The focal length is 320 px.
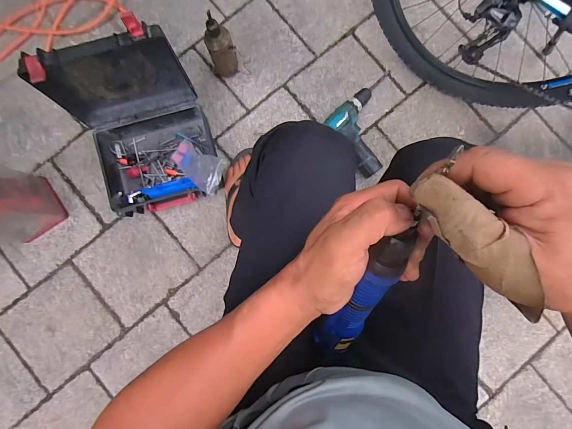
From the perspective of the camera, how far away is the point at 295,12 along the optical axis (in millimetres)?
920

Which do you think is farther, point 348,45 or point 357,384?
point 348,45

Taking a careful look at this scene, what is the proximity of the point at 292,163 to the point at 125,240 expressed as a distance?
0.650m

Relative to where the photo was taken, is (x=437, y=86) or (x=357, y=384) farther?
(x=437, y=86)

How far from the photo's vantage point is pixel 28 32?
0.899 meters

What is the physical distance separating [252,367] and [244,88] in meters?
0.790

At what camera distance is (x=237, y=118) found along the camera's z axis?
2.974ft

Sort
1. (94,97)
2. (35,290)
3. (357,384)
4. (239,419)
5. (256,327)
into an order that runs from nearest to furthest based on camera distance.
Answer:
1. (256,327)
2. (357,384)
3. (239,419)
4. (94,97)
5. (35,290)

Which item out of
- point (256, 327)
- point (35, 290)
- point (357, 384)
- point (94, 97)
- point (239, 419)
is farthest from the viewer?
point (35, 290)

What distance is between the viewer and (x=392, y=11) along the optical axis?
795 mm

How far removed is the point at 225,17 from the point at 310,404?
99.0 centimetres

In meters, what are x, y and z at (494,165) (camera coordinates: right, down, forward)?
(0.127, -0.030, 0.191)

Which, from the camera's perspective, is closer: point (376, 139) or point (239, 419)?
point (239, 419)

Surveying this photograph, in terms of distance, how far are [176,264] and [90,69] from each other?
48.2cm

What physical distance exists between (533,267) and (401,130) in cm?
78.3

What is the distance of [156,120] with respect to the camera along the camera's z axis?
854 millimetres

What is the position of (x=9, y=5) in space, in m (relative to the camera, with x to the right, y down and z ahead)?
(-0.746, -0.563, 0.901)

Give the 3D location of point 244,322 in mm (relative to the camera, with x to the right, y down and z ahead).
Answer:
(-35, 91, 272)

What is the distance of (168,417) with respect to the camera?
257mm

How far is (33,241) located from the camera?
855 mm

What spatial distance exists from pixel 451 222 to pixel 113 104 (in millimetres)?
833

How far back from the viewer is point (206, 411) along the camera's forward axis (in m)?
0.270

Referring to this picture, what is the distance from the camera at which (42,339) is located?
85.7 cm
